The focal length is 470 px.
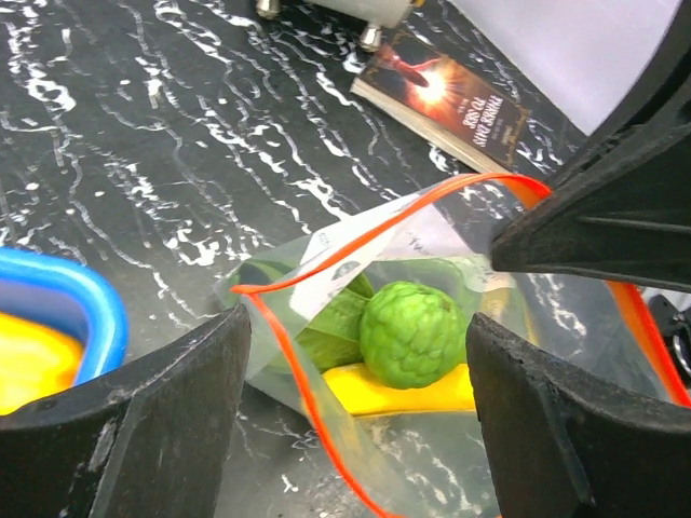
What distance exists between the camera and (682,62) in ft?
0.469

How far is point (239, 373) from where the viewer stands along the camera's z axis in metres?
0.140

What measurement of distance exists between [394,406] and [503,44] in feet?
1.906

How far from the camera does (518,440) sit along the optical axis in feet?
0.320

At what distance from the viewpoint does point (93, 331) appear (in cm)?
23.7

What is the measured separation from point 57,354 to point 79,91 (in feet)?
0.922

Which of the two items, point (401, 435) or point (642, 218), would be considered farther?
point (401, 435)

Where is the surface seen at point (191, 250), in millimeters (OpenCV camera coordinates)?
(-130, -7, 400)

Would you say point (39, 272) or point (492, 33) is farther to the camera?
point (492, 33)

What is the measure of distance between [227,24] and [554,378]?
54.6 cm

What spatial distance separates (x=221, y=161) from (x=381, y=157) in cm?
17.0

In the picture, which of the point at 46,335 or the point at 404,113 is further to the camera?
the point at 404,113

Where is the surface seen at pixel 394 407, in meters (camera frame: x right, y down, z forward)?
(0.034, 0.101, 0.314)

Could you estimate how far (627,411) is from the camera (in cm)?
6.8

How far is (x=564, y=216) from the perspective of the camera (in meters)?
0.163

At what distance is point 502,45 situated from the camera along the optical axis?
67.2 cm

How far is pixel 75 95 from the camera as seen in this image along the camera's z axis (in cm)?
42.9
